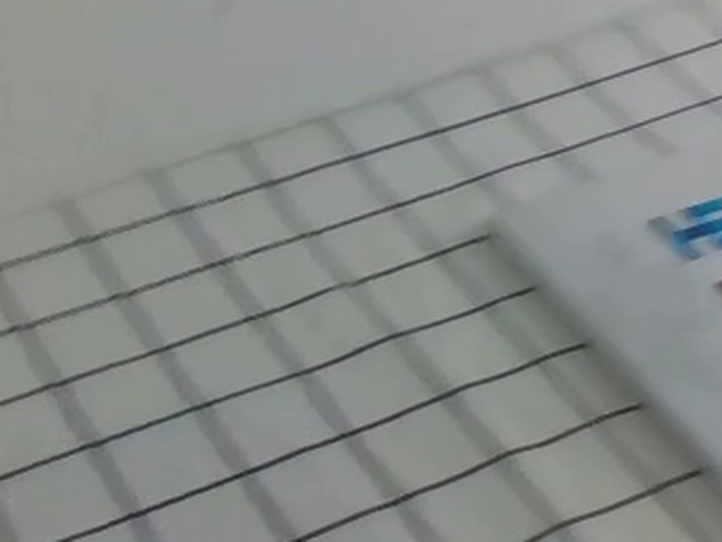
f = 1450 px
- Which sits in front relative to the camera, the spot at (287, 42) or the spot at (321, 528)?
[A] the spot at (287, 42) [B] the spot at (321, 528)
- B
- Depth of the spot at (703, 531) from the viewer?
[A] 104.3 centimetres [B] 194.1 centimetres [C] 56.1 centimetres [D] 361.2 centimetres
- C
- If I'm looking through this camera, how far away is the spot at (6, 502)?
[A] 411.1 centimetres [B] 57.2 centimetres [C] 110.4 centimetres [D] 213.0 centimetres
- B
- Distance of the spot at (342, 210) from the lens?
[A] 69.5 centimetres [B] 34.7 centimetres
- A
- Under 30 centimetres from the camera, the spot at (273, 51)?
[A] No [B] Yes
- A
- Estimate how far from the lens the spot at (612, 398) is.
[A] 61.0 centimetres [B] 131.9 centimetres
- A
